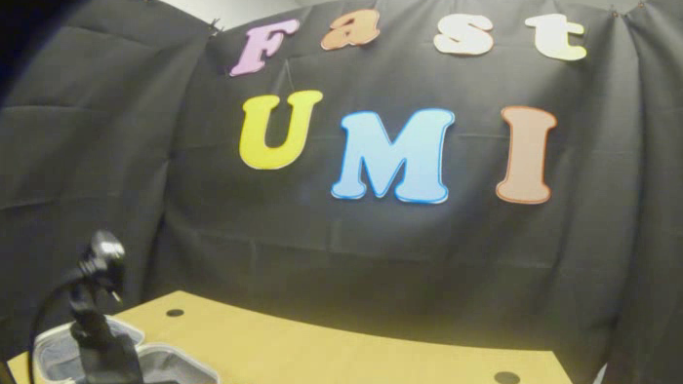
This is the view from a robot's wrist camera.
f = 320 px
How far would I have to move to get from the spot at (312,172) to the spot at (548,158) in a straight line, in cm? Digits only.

64

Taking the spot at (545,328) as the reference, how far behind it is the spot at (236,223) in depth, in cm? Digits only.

40

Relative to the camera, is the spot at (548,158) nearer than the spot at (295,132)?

Yep.

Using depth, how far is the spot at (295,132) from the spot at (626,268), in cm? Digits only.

103

